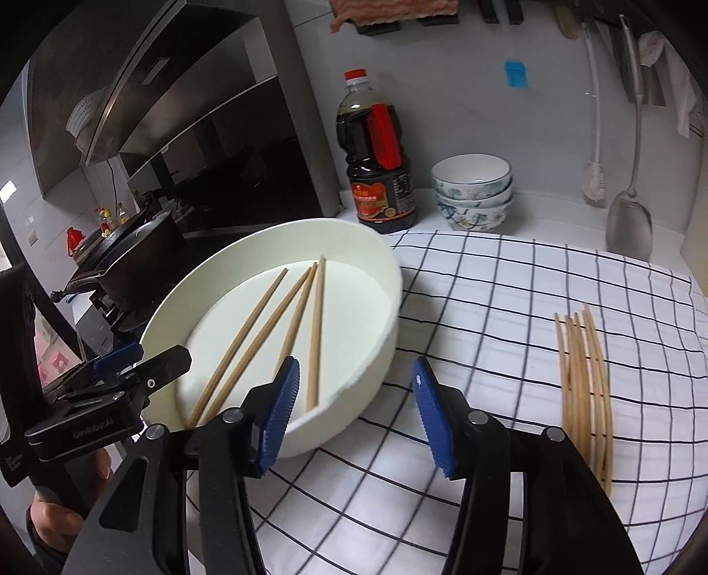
[INFO] nearer item, the soy sauce bottle @ (376, 168) vs pixel (451, 502): pixel (451, 502)
[INFO] straight-line distance pixel (451, 502) to the soy sauce bottle @ (376, 168): 40 centimetres
[INFO] pixel (230, 190) depth (from camera): 53 centimetres
[INFO] viewer distance to pixel (353, 346): 24 centimetres
[INFO] nearer to lens (pixel (145, 332) / pixel (487, 99)): pixel (145, 332)
